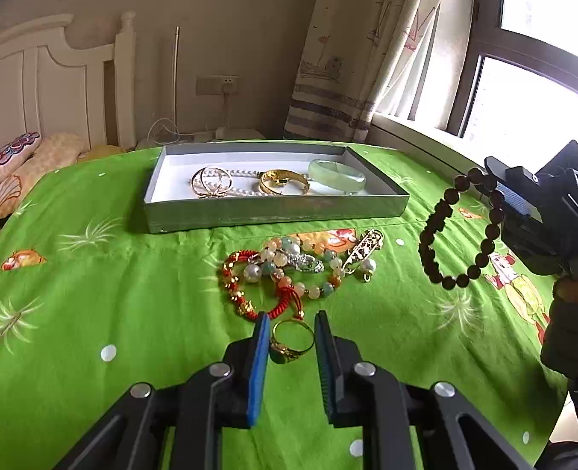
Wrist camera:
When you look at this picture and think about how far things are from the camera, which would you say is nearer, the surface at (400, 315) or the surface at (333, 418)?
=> The surface at (333, 418) is closer to the camera.
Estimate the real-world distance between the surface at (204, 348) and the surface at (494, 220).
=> Approximately 20.2 centimetres.
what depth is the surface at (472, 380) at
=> It's about 13.7 centimetres away.
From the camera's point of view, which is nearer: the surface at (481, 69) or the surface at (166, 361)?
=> the surface at (166, 361)
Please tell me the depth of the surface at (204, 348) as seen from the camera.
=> 14.4 centimetres.
